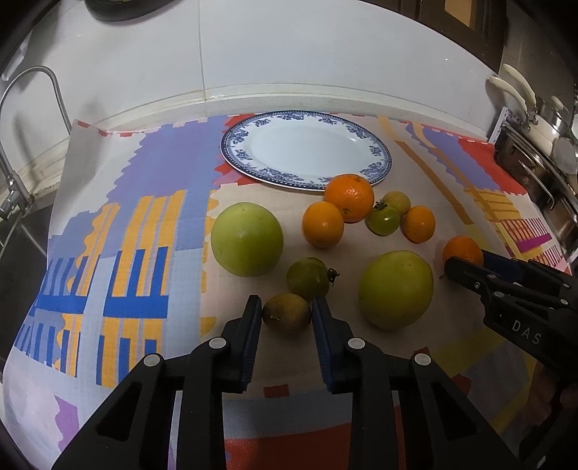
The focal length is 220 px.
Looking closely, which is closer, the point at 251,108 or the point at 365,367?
the point at 365,367

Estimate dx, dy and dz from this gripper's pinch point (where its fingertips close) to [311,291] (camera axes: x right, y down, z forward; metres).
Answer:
(0.016, -0.007, 0.001)

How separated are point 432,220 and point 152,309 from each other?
23.9 centimetres

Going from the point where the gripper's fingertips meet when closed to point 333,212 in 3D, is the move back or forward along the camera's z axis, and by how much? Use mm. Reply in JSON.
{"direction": "forward", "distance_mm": 29}

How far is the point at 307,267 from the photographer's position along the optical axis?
0.14 metres

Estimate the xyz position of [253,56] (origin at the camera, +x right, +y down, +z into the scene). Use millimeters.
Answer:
(-52, -301, 255)

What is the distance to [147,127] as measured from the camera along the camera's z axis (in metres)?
0.30

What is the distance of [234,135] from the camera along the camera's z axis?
0.27 metres

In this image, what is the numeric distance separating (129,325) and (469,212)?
0.39 metres

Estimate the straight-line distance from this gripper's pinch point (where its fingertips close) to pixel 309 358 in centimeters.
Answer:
3.7

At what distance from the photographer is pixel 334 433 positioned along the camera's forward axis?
92mm

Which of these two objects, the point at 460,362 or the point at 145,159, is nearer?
the point at 460,362

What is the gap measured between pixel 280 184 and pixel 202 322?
136 millimetres

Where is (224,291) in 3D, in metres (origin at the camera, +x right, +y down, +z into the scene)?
(-0.043, 0.031, 0.147)

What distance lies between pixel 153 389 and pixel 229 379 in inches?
1.00

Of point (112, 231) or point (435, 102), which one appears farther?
point (435, 102)

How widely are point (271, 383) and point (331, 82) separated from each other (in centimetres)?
42.5

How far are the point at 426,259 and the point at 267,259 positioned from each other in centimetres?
14.1

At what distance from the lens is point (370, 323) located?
0.445 ft

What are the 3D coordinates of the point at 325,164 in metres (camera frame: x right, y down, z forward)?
(0.046, -0.094, 0.243)

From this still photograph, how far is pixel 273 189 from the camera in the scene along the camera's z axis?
0.21m

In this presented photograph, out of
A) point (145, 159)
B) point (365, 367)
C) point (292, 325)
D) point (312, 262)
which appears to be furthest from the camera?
point (145, 159)

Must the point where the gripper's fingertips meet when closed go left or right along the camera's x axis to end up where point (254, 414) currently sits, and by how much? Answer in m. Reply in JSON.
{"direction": "left", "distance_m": 0.018}

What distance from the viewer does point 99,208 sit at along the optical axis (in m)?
0.20

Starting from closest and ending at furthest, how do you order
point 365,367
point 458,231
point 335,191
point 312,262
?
point 365,367, point 312,262, point 335,191, point 458,231

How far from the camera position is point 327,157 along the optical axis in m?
0.25

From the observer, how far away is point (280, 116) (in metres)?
0.32
